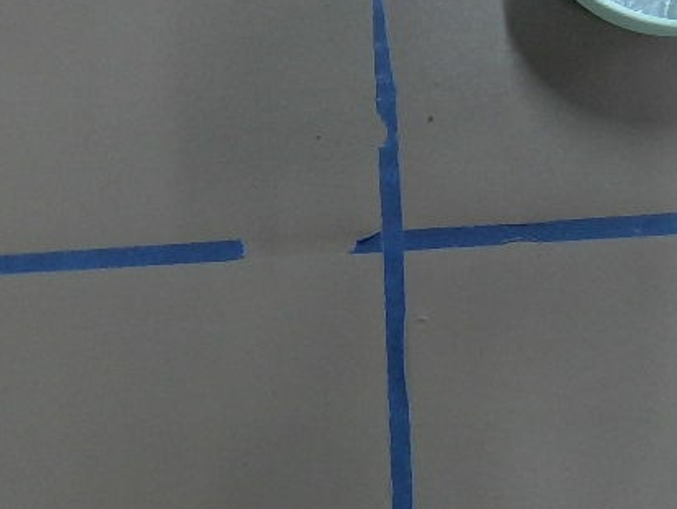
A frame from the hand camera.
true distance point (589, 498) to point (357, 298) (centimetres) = 13.8
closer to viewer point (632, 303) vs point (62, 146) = point (632, 303)
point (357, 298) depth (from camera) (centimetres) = 35.7
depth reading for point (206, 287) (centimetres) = 37.2
